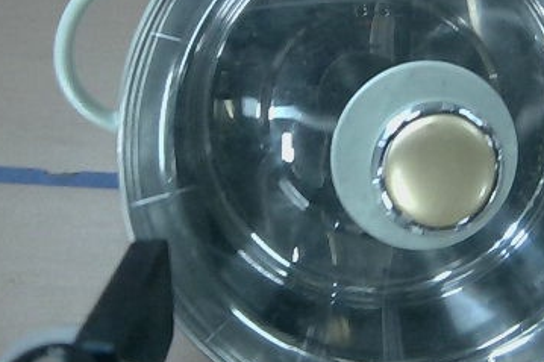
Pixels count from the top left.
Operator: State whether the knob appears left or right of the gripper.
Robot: right
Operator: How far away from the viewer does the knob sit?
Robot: ~23.7 centimeters
